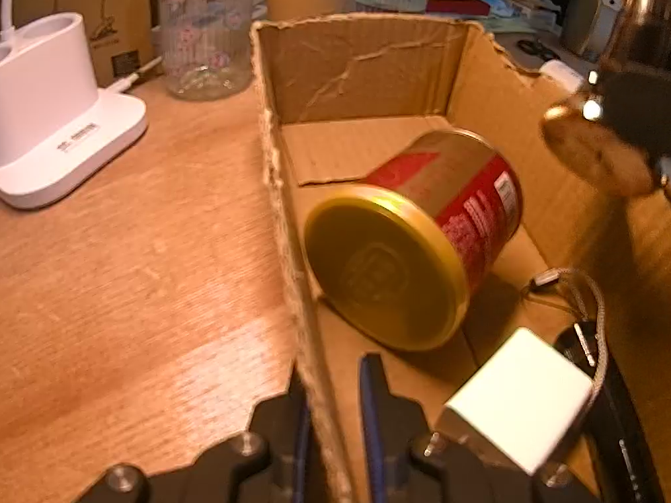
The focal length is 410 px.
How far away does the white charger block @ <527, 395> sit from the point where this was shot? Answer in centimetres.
about 11 cm

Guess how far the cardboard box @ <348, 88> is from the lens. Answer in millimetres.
about 212 mm

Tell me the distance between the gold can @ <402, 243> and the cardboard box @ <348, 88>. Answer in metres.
about 0.14 m

